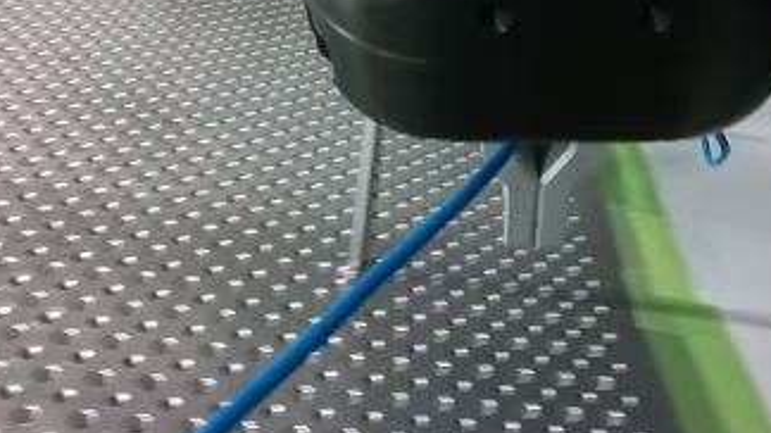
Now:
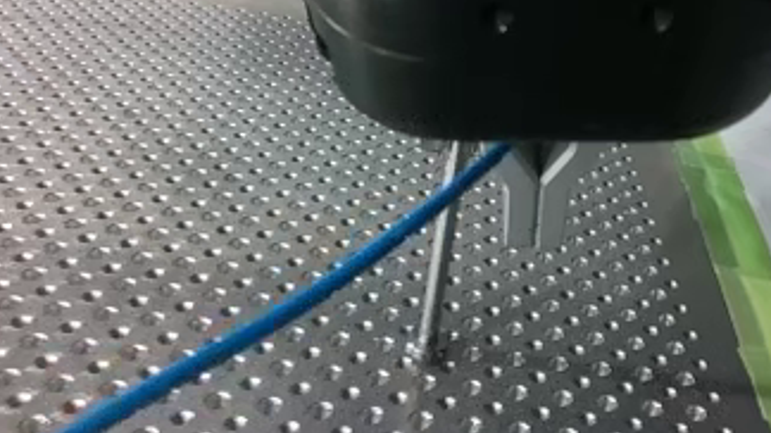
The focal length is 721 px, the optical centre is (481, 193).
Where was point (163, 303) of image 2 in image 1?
[115, 232]
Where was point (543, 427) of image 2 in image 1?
[460, 332]
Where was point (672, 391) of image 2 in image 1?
[567, 304]
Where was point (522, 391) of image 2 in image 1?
[443, 304]
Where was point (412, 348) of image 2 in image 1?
[346, 271]
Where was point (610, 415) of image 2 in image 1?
[513, 323]
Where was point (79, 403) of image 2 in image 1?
[46, 316]
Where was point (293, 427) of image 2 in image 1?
[241, 334]
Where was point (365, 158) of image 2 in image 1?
[296, 105]
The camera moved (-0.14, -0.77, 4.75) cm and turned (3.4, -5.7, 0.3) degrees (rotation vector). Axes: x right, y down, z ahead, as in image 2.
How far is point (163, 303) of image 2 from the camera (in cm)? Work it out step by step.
In image 1: (115, 232)
Lens distortion: small
Without the rotation = (115, 232) rotated by (-3.4, 5.7, -0.3) degrees = (200, 274)
Disparity in x = 200 - 163 = 37 px
Pixels from centre = 200 - 481 = -281 px
Depth = (focal length × move right - pixels from centre × move ahead) / disparity = (721 × (-0.14) - (-281) × 4.75) / 37 = (-100.94 - (-1334.75)) / 37 = 1233.81 / 37 = 33.3 cm
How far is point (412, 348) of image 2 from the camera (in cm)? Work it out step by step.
In image 1: (346, 271)
Lens distortion: small
Without the rotation = (346, 271) rotated by (-3.4, 5.7, -0.3) degrees = (419, 314)
Disparity in y = 314 - 348 = -34 px
Pixels from centre = 314 - 193 = 121 px
Depth = (focal length × move down - pixels from centre × move ahead) / disparity = (721 × (-0.77) - 121 × 4.75) / (-34) = (-555.17 - 574.75) / (-34) = -1129.92 / (-34) = 33.2 cm
